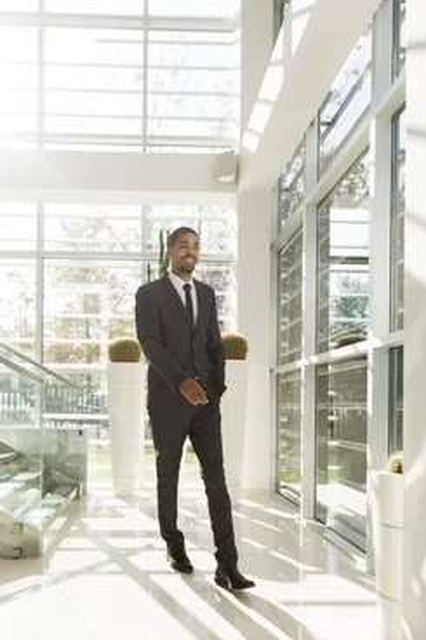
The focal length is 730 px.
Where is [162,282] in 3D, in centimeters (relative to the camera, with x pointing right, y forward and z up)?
(-26, 372, 18)

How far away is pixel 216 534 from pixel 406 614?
123 centimetres

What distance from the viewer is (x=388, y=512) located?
2.61m

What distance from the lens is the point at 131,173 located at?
7.35 metres

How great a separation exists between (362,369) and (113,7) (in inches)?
264

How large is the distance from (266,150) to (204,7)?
3.74 meters

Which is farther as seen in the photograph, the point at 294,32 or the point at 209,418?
the point at 294,32

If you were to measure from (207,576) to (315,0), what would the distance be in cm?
309

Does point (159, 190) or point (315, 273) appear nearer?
point (315, 273)

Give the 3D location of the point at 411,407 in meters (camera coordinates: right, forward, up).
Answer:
(0.64, 2.38, -0.29)

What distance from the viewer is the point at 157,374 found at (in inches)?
144

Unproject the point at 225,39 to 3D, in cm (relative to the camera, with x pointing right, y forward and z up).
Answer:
(13, 928, 337)

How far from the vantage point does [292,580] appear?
3.61 metres

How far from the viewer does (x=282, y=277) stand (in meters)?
7.38

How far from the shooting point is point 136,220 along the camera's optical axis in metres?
8.89

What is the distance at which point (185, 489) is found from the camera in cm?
760

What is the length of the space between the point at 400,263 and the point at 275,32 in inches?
190

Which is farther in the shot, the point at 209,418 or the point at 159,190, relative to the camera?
the point at 159,190

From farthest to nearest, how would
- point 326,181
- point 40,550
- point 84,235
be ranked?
point 84,235
point 326,181
point 40,550

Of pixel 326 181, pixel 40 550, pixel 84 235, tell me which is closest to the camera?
pixel 40 550

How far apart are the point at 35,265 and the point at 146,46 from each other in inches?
118

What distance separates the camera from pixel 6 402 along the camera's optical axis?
14.3 ft

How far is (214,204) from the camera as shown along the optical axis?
7785 mm
